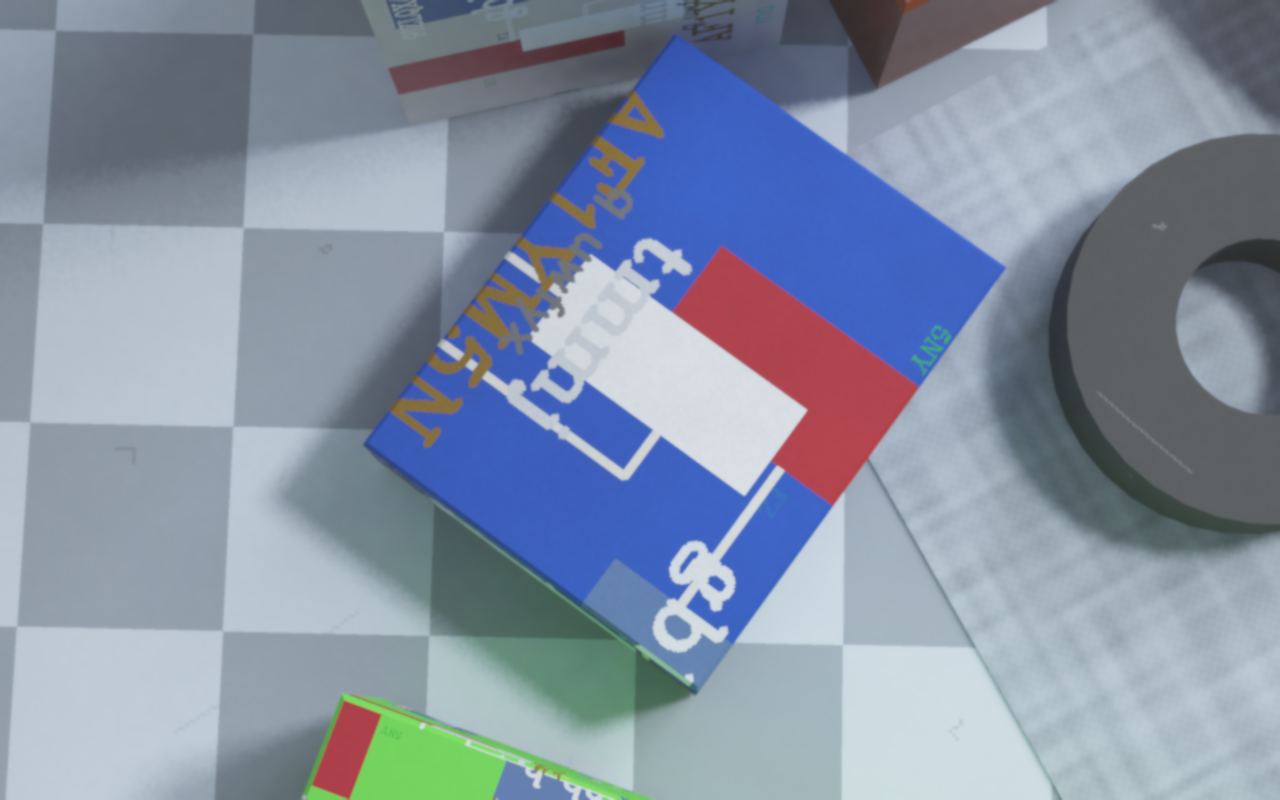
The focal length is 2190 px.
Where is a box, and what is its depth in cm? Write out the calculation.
Location: (684, 362)
Edge pixels: (528, 571), (839, 150)
Apparent size = √((839 - 528)² + (571 - 150)²) = 523 px
Physical size ≈ 9.2 cm
Distance from the camera = focal length · physical size / apparent size = 2190 · 9.2 / 523 = 38.5 cm
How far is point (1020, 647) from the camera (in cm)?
40.1
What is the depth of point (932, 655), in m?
0.402
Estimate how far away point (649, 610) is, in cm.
37.3
